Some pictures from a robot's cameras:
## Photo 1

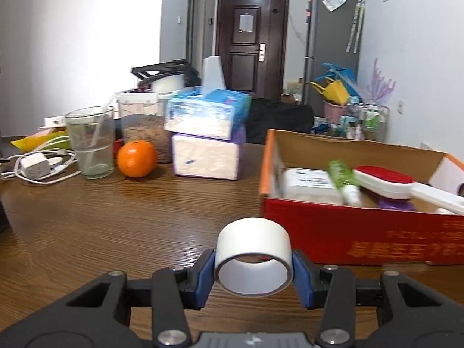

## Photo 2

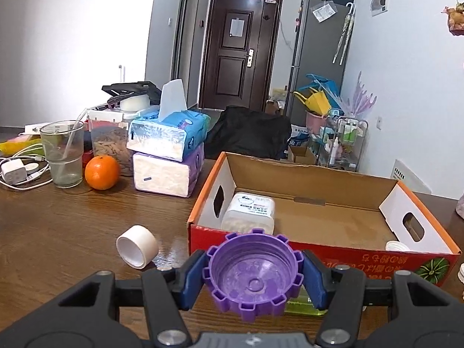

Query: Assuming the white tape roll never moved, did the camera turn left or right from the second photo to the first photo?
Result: left
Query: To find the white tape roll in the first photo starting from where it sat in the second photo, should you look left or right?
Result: right
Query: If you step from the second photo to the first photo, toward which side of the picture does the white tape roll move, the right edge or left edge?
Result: right edge
